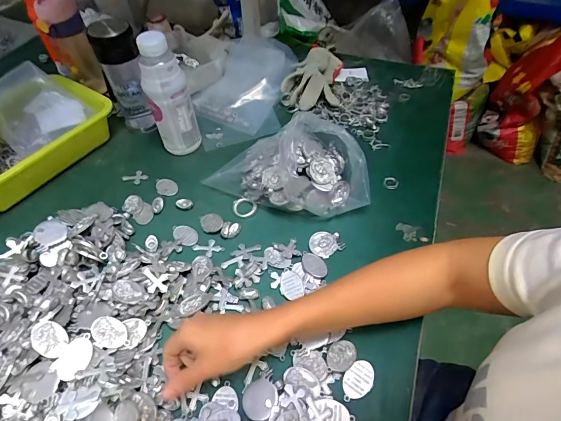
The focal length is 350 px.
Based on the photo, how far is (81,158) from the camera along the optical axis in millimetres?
610

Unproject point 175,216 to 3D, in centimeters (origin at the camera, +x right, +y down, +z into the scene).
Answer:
(-16.2, 1.0, 54.0)

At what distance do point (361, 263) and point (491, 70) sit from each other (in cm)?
142.8

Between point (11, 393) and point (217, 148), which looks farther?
point (217, 148)

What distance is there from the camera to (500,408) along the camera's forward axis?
23.5 cm

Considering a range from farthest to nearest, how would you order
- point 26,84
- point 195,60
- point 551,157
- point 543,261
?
1. point 551,157
2. point 195,60
3. point 26,84
4. point 543,261

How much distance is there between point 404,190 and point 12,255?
0.577 metres

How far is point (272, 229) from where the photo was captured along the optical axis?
52.3 cm

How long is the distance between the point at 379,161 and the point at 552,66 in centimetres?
116.0

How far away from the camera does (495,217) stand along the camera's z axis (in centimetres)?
158.2

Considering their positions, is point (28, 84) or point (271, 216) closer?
point (271, 216)

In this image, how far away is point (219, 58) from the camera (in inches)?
29.20

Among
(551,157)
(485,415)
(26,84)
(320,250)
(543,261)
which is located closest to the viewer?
(485,415)

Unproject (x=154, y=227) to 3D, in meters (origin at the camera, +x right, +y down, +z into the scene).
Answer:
(-0.191, 0.026, 0.529)

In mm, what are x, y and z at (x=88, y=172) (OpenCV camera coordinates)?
(-327, -65, 596)

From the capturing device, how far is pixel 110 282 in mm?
442

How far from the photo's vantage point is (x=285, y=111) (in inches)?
28.17

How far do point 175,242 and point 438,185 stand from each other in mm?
426

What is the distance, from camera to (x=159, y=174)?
0.593m

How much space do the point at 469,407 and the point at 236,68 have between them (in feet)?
2.299

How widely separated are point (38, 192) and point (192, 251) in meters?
0.293

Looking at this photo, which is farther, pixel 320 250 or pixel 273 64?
pixel 273 64

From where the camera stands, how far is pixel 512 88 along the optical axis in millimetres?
1430
